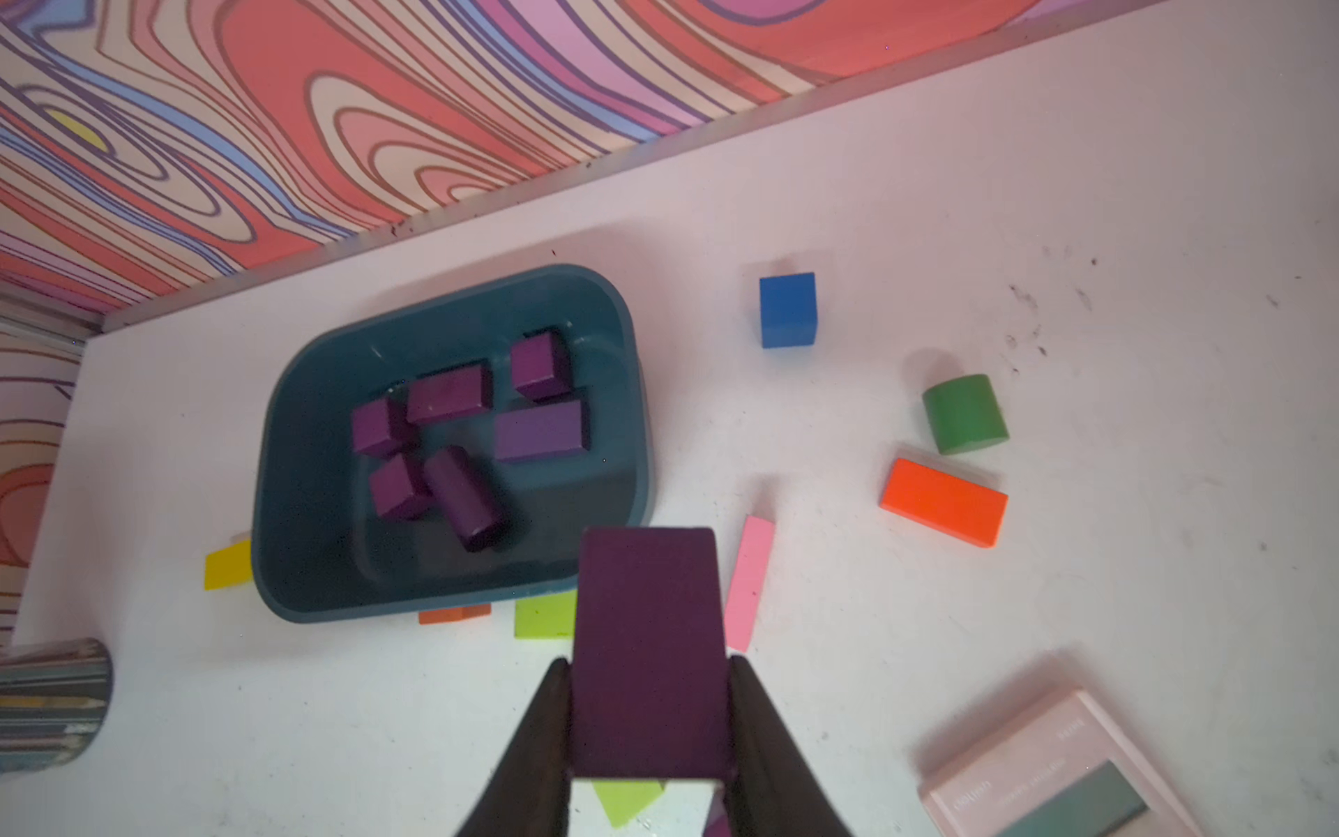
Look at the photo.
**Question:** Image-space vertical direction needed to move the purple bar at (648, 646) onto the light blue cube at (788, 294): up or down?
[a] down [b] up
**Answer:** [b]

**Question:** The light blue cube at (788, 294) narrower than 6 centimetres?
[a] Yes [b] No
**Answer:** [a]

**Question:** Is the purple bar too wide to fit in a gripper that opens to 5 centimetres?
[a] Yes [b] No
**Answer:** [b]

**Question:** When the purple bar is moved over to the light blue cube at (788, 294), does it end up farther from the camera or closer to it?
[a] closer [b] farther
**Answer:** [b]

